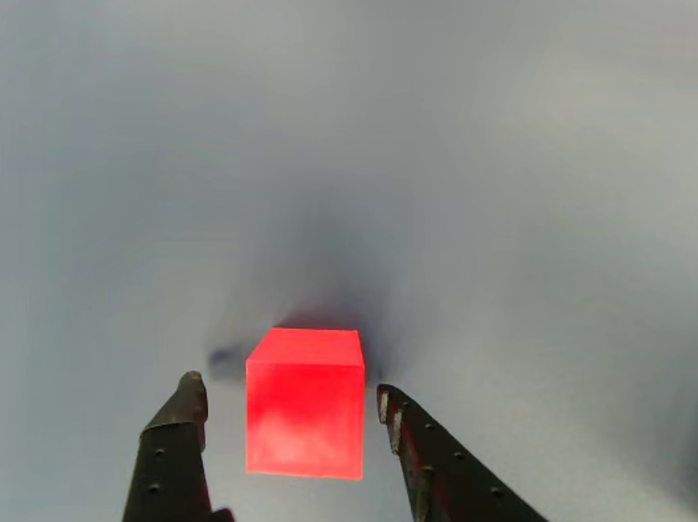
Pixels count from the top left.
Is the distance from the camera to the point at (265, 389) smaller than the distance from the camera to the point at (125, 395)? Yes.
Camera-to-point at (452, 518) range? No need to be exact. 7 cm.
What is the distance between the camera and the point at (664, 372)? No need to be exact. 16 cm.
Please give distance of the point at (452, 518) from the point at (78, 389). No need to be exact. 17 cm.
Straight-line distance, the point at (265, 389) to the point at (125, 395)? No need to be exact. 9 cm.
Range to the point at (473, 395)? No need to be exact. 16 cm.
How far is the point at (366, 504) to the point at (664, 372)? No need to be exact. 15 cm.
How much distance separates the camera from the point at (78, 389)? No need to be exact. 14 cm.
